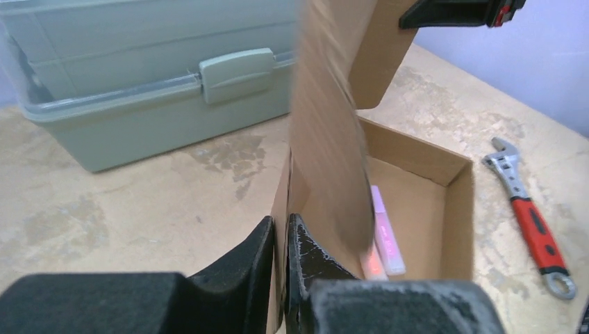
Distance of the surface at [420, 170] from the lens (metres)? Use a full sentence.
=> Seen from the camera, the surface at [420, 170] lies at a depth of 0.425 m.
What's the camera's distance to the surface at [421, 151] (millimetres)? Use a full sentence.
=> From the lens, the surface at [421, 151] is about 404 mm away.
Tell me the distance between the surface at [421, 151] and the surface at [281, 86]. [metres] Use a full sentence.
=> The vector from the surface at [421, 151] to the surface at [281, 86] has a length of 0.211 m.
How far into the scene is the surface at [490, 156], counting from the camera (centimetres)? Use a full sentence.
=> The range from the camera to the surface at [490, 156] is 46.2 cm.
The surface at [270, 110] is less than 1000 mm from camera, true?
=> yep
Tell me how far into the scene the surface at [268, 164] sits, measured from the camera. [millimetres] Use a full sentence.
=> The z-distance from the camera to the surface at [268, 164] is 419 mm.
